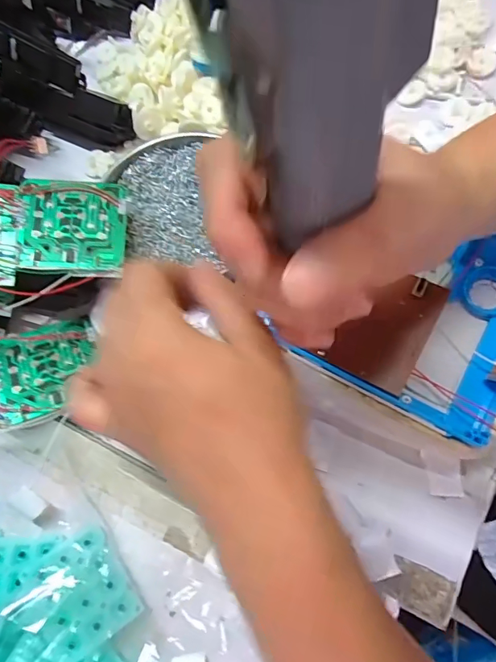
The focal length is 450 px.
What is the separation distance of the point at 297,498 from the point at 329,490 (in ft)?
0.396

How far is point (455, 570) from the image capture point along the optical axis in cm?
26.8

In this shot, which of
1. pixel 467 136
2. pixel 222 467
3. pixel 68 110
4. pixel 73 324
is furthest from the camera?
pixel 68 110

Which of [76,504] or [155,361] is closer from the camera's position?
[155,361]

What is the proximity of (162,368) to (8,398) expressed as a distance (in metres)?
0.181

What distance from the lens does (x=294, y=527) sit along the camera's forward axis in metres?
0.170

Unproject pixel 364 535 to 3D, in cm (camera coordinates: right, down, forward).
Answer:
(7.2, 12.6, 27.8)

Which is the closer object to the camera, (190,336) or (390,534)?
(190,336)

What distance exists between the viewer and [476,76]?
0.369 m

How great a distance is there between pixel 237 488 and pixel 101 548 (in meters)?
0.149

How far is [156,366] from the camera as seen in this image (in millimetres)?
178

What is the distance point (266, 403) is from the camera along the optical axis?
0.584ft

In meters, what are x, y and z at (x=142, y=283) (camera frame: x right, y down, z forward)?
(-0.046, -0.021, 0.198)

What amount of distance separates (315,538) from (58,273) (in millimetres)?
235

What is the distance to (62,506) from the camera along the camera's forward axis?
0.294 m

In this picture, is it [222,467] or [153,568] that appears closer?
[222,467]

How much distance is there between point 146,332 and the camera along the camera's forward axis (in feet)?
0.602

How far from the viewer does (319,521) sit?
0.575 feet

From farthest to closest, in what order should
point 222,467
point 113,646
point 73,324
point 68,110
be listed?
point 68,110
point 73,324
point 113,646
point 222,467

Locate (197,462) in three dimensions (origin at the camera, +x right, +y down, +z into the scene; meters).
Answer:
(-0.020, 0.053, 0.183)

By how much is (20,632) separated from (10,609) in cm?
1.3

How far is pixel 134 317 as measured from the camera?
0.618ft
